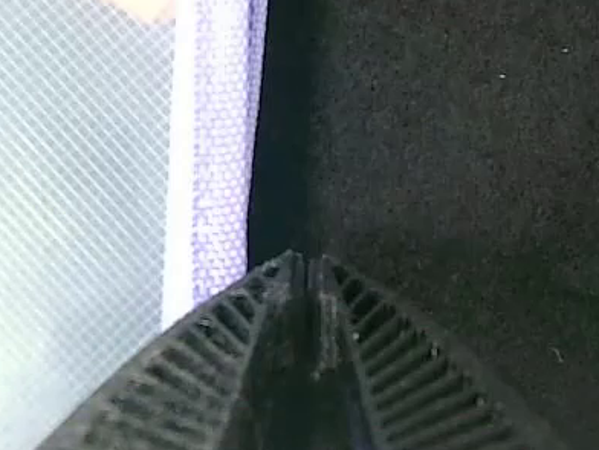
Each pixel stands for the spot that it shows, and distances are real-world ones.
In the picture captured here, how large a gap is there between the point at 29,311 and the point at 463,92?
0.103 meters

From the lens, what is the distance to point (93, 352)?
150 millimetres

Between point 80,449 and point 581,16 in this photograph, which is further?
point 581,16

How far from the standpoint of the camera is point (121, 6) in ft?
0.486

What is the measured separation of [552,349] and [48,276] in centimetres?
10.8

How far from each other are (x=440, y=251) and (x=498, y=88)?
0.039 metres

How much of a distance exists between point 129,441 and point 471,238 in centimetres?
8.5

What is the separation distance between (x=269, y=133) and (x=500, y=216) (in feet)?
0.176

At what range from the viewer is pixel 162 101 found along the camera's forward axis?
0.489ft

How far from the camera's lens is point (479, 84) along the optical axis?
15.0 cm

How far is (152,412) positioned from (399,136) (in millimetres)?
80

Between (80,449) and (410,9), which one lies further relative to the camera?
(410,9)

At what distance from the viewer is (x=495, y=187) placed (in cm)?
14.9

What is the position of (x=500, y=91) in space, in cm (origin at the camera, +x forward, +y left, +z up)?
(15.0, -4.5, 3.0)

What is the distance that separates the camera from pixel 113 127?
5.85 inches

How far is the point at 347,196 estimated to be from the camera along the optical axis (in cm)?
15.0

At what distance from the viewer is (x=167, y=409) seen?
0.100m

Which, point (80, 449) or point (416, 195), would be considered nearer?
point (80, 449)

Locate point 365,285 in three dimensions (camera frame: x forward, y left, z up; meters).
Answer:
(0.123, -0.012, -0.011)

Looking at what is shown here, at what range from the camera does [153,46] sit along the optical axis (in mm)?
149

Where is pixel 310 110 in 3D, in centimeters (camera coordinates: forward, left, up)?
(15.1, -0.2, 2.5)
